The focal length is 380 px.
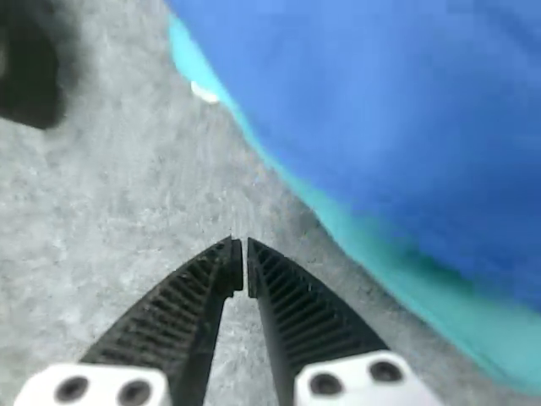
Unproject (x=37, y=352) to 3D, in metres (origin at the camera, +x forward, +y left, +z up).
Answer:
(0.147, 0.087, -0.059)

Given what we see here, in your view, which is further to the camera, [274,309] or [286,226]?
[286,226]

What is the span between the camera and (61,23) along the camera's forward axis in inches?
5.80

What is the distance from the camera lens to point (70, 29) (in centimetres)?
14.7

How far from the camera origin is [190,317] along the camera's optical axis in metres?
0.094

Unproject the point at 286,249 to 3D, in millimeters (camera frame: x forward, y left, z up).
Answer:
(147, -8, -20)

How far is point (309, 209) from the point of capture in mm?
148

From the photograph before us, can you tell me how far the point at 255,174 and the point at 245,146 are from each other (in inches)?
0.45

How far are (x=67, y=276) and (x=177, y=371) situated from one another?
90 millimetres

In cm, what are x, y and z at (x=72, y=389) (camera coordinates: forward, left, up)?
(7.4, 3.7, -3.7)

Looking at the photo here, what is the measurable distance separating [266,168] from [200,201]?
28mm

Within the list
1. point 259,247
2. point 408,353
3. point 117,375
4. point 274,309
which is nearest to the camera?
point 117,375

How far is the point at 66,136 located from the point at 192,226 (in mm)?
59

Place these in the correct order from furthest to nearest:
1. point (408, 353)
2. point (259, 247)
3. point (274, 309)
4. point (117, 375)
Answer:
point (408, 353)
point (259, 247)
point (274, 309)
point (117, 375)

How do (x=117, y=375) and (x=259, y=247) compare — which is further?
(x=259, y=247)

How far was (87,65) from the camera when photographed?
5.80 inches

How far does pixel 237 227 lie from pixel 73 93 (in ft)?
0.264

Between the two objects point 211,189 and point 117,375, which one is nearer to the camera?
point 117,375

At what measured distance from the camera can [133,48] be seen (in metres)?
0.147

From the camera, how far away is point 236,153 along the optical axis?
0.147 m

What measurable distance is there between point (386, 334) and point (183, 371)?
9.4cm

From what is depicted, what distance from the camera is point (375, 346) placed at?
8.5 centimetres

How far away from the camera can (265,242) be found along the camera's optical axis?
14.7 cm
